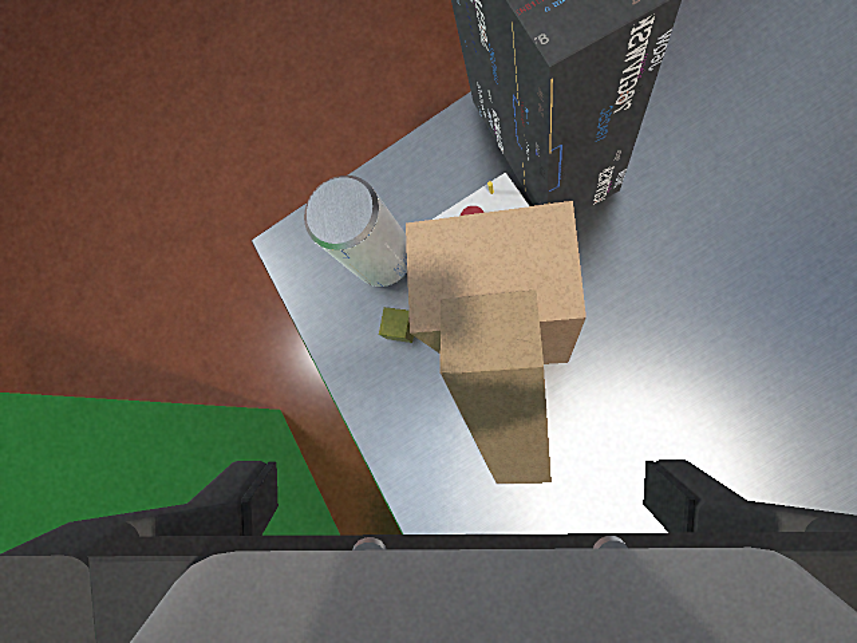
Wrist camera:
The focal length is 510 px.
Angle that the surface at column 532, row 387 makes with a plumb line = 18°
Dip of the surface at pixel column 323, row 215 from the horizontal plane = 0°
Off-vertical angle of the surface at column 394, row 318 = 90°
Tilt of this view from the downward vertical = 17°
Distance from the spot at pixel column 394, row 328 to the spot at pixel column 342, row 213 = 124 millimetres
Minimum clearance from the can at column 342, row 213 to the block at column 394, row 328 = 28 millimetres
